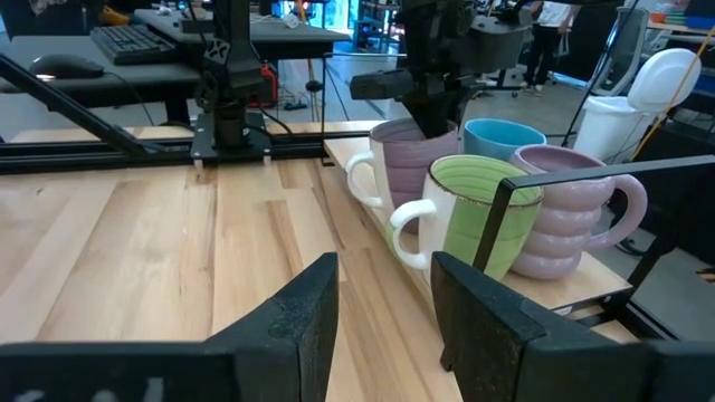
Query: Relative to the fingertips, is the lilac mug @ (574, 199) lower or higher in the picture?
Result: higher
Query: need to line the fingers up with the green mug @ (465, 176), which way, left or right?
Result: right
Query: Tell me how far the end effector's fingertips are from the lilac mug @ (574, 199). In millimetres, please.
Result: 244
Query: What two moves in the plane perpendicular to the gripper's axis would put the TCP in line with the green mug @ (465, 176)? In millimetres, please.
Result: 81 right, then 30 down
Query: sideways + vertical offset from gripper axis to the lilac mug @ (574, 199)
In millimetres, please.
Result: 165 right, then 43 down
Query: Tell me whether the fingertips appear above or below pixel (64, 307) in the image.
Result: above
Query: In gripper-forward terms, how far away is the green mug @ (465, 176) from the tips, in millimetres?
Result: 195
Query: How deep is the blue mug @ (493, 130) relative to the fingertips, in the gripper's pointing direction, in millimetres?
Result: 327
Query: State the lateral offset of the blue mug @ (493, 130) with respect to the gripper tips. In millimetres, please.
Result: 150 right
